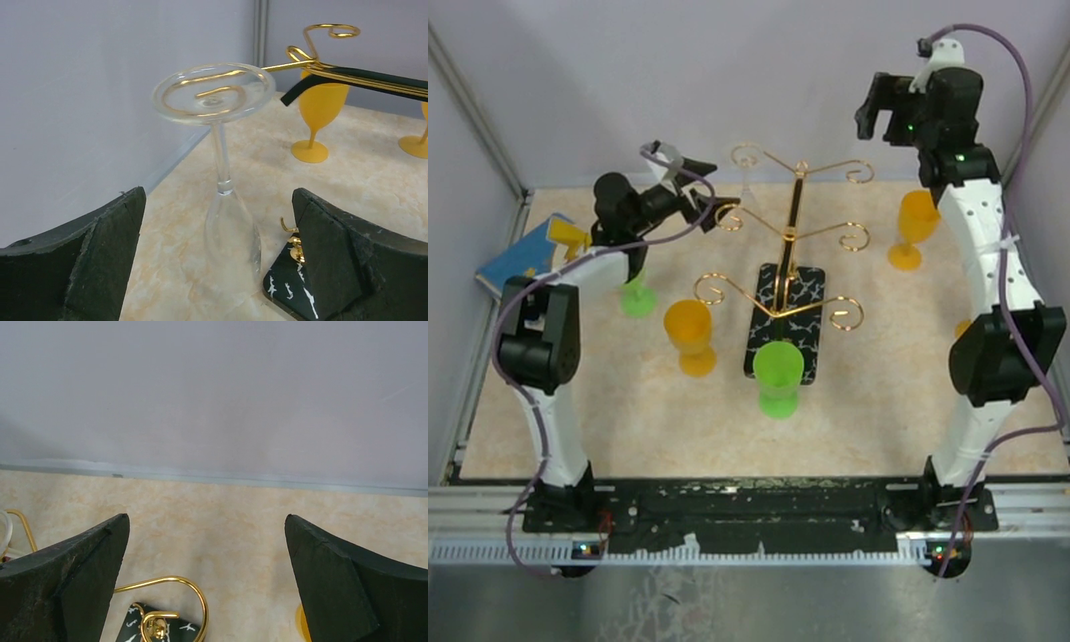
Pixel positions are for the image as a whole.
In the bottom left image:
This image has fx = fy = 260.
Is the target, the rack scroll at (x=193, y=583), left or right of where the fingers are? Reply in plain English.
Should be left.
